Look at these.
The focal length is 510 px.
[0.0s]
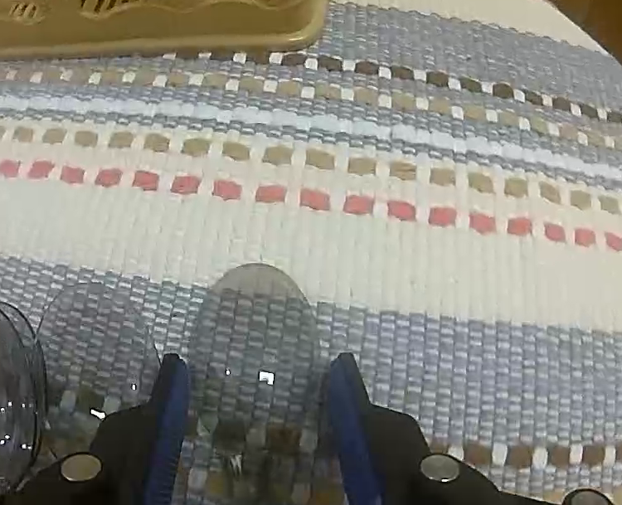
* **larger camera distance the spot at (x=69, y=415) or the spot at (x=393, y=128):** spot at (x=393, y=128)
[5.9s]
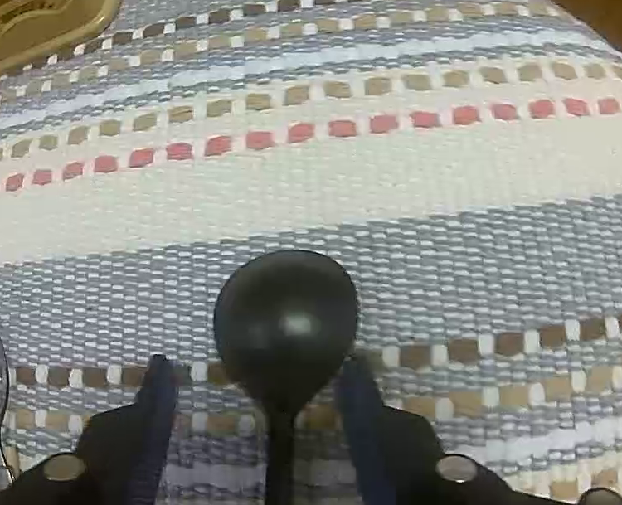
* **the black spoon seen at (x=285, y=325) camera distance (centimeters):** 11.9
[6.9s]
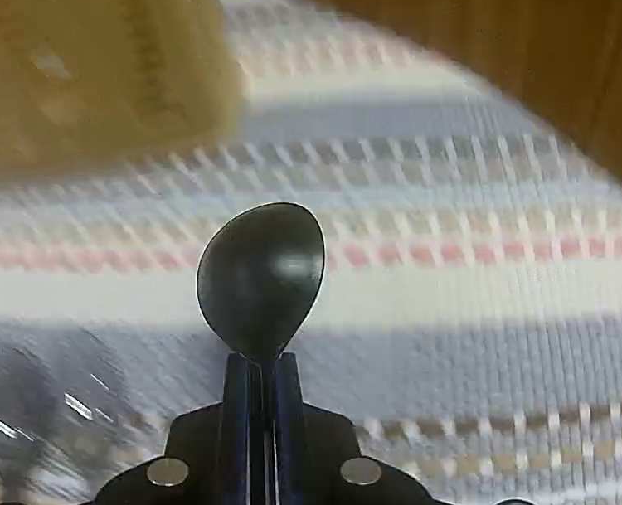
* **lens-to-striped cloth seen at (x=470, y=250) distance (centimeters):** 19.9
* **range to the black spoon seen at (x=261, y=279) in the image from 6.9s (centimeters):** 13.1
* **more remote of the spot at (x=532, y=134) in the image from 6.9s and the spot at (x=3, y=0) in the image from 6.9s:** spot at (x=532, y=134) in the image from 6.9s
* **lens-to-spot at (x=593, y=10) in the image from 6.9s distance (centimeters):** 38.6
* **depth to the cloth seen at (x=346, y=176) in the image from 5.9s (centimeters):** 14.9
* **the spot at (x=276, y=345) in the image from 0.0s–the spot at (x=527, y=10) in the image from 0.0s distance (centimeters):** 18.5
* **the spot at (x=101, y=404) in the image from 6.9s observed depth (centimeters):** 17.7
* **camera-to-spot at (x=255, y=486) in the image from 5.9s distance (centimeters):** 12.5
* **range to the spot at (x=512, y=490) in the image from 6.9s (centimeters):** 14.8
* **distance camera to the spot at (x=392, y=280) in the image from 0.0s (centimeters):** 14.4
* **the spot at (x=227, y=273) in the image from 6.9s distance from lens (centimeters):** 13.3
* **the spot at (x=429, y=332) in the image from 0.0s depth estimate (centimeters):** 13.8
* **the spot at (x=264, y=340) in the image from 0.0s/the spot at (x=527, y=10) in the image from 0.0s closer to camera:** spot at (x=264, y=340) in the image from 0.0s
